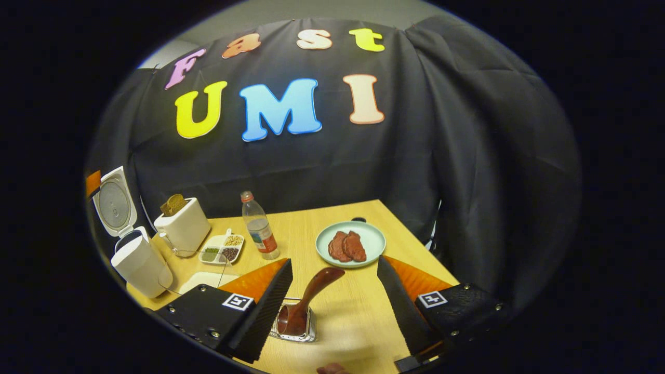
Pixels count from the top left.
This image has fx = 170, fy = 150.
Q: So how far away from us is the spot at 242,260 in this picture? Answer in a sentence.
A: The spot at 242,260 lies at roughly 17.6 in from the camera.
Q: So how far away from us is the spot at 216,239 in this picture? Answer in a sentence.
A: The spot at 216,239 lies at roughly 20.8 in from the camera.
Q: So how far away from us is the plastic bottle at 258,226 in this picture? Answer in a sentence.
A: The plastic bottle at 258,226 lies at roughly 16.4 in from the camera.
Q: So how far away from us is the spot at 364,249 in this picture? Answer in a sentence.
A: The spot at 364,249 lies at roughly 18.7 in from the camera.
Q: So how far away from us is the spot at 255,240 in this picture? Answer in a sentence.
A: The spot at 255,240 lies at roughly 16.9 in from the camera.
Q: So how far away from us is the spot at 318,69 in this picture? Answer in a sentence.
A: The spot at 318,69 lies at roughly 25.1 in from the camera.
